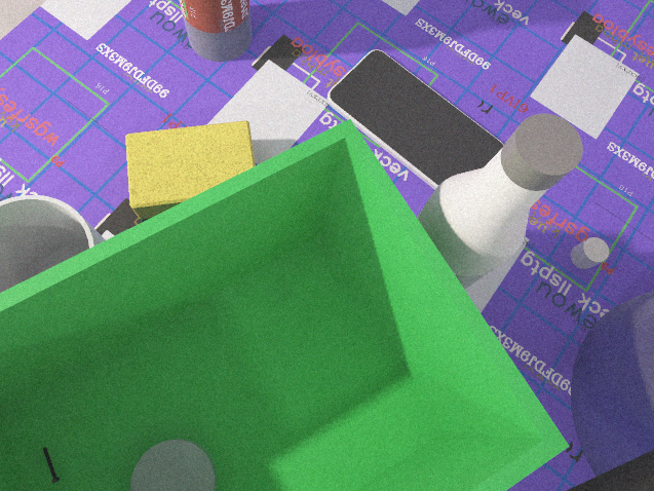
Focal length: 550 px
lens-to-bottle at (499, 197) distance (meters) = 0.269
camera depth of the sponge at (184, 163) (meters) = 0.437
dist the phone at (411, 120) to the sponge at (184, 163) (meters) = 0.205
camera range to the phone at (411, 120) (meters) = 0.495
